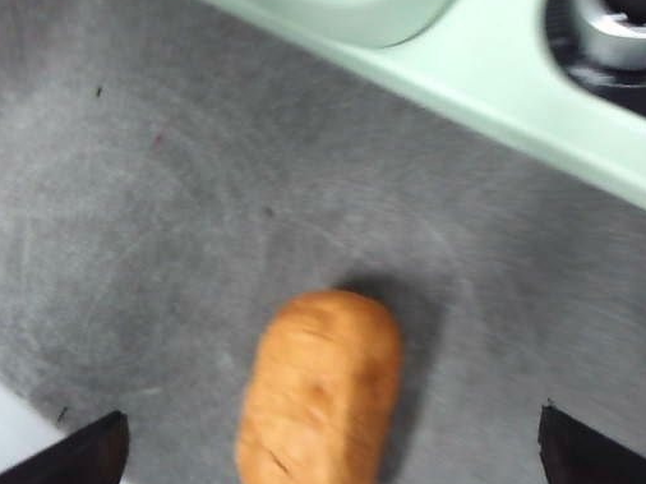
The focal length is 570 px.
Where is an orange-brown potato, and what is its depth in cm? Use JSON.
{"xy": [321, 411], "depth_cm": 19.1}
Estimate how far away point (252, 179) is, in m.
0.256
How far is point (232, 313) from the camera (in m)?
0.257
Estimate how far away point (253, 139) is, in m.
0.257
